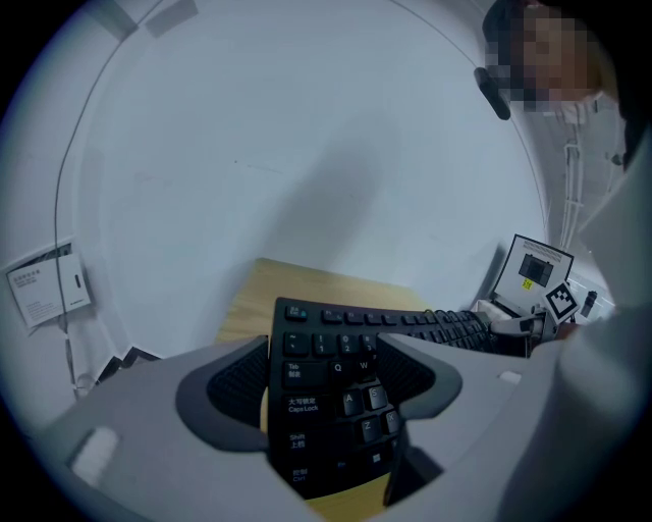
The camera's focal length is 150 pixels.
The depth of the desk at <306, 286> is 35.1 centimetres.
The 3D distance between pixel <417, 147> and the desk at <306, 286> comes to 55.4 centimetres.
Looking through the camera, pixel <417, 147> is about 39.2 centimetres away.
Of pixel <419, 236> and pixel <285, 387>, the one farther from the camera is pixel <419, 236>.
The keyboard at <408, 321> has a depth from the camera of 12.2 centimetres.
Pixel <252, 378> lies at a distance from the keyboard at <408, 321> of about 12.6 centimetres.
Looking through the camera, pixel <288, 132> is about 31.5 centimetres away.
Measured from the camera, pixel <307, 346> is 9.5 centimetres away.
